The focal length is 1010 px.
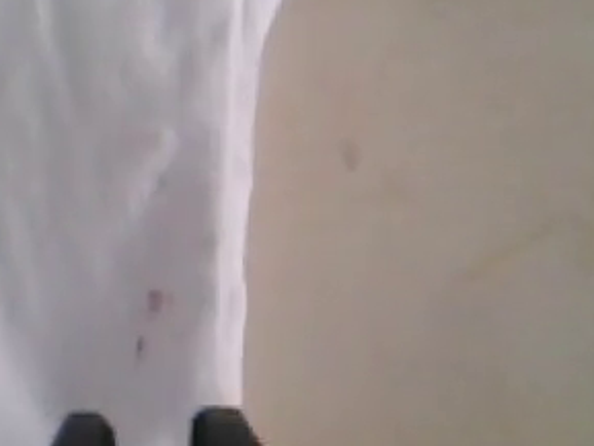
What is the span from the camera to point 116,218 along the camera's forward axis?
0.673 ft

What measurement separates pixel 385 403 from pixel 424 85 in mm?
62

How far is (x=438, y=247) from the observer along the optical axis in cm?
20.1

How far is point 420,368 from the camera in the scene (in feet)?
0.659

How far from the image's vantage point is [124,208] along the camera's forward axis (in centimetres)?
20.5

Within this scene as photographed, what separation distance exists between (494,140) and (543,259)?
0.080 feet

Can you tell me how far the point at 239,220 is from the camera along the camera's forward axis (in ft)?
0.664

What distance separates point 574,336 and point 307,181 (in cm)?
5.7

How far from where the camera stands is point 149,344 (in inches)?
7.95

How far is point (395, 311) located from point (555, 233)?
0.033 metres

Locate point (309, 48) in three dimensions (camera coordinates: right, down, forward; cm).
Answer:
(0.2, -3.5, 20.4)

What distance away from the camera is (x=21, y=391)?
206 mm

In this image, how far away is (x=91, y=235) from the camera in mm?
206

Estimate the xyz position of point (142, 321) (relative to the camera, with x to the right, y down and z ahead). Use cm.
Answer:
(-3.1, 2.0, 20.2)

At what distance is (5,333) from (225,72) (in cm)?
7.1

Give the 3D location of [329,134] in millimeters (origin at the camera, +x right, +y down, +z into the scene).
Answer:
(6, -18, 204)

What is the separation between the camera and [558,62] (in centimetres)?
20.1
